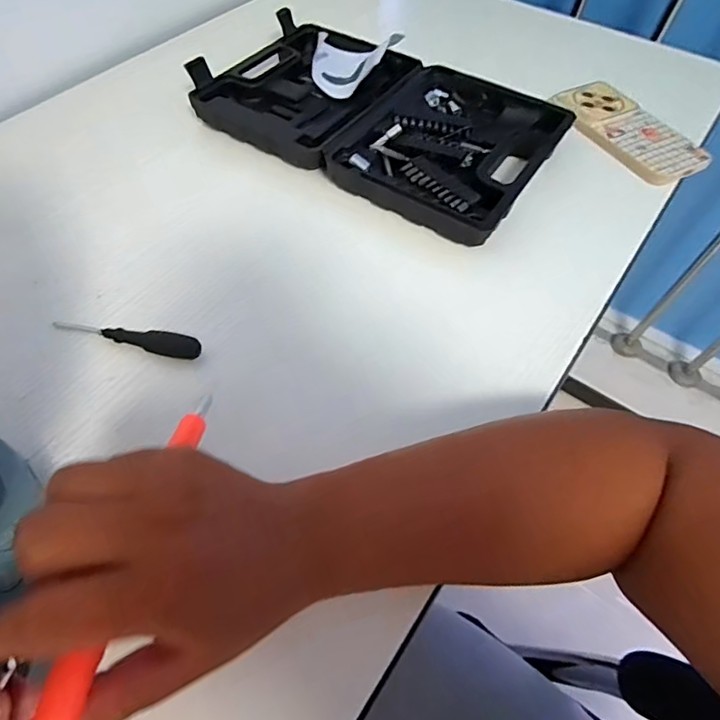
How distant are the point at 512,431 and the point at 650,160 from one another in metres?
0.39

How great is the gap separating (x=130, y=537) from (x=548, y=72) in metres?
0.90

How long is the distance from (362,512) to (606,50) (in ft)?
2.58

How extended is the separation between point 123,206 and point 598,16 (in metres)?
0.76

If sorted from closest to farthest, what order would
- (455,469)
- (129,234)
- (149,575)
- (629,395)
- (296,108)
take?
(149,575), (455,469), (129,234), (296,108), (629,395)

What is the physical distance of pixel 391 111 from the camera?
488 mm

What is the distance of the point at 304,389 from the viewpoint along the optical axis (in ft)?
1.20

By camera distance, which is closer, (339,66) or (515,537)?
(515,537)

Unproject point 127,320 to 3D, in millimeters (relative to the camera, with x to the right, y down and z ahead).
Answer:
(-178, -30, 369)

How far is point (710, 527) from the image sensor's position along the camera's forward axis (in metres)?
0.25

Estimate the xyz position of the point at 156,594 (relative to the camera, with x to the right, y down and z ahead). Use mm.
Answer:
(-69, 78, 171)

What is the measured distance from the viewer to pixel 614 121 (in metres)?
0.54

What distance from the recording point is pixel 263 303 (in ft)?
1.30

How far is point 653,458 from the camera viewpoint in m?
0.28

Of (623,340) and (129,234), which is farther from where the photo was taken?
(623,340)

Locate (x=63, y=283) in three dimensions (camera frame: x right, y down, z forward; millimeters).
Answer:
(-243, -62, 391)

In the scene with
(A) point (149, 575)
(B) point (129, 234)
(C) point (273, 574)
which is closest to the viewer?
(A) point (149, 575)

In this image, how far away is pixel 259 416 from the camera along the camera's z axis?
0.34m

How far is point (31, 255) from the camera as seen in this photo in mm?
396

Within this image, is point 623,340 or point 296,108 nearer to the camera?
point 296,108

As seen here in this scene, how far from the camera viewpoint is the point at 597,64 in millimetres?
739

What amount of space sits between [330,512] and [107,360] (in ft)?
0.72

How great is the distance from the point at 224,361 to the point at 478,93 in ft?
1.32
